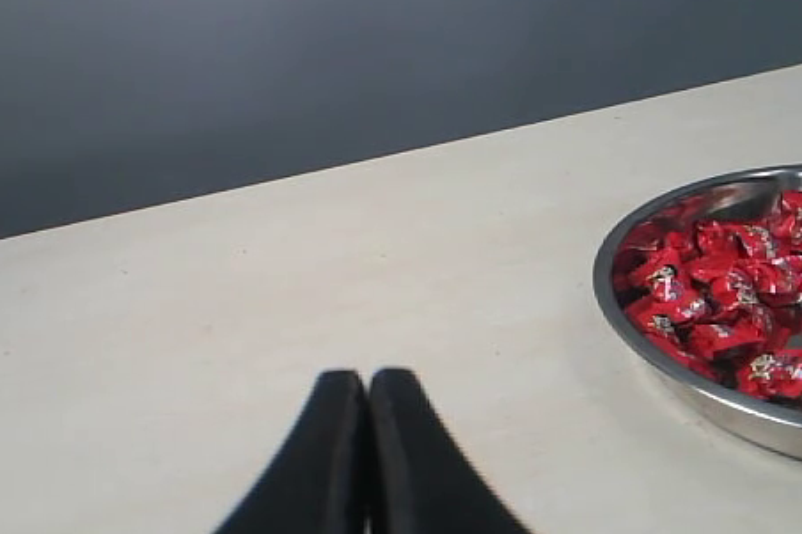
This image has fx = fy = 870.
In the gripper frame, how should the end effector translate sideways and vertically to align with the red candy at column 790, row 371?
Shift 8 inches to the right and 6 inches down.
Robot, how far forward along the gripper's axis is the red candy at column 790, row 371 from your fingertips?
Estimated 10 inches.
